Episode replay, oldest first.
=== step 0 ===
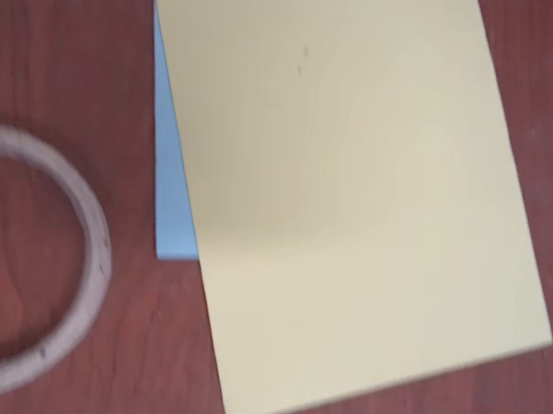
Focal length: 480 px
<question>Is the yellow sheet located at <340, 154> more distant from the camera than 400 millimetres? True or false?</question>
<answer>false</answer>
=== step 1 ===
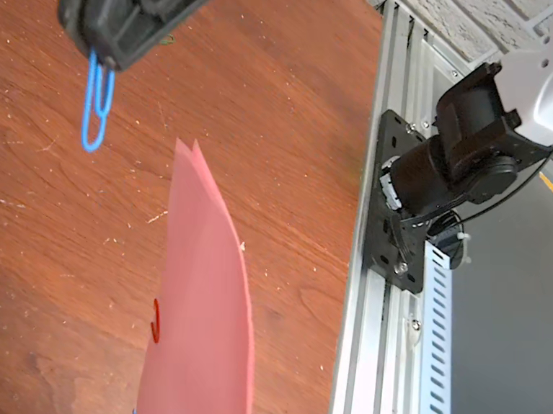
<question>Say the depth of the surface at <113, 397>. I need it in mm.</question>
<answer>272</answer>
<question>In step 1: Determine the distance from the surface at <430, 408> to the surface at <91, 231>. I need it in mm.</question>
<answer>312</answer>
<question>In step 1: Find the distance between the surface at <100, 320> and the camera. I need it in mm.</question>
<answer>284</answer>
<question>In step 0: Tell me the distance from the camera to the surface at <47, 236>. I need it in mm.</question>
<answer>188</answer>
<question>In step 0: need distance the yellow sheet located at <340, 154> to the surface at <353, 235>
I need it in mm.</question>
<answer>34</answer>
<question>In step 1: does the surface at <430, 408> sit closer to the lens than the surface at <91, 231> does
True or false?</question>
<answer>false</answer>
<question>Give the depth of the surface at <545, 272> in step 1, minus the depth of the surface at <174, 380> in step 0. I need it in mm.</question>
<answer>444</answer>
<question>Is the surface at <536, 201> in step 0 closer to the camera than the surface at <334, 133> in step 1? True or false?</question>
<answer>true</answer>
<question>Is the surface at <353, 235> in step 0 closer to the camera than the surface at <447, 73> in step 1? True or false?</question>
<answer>true</answer>
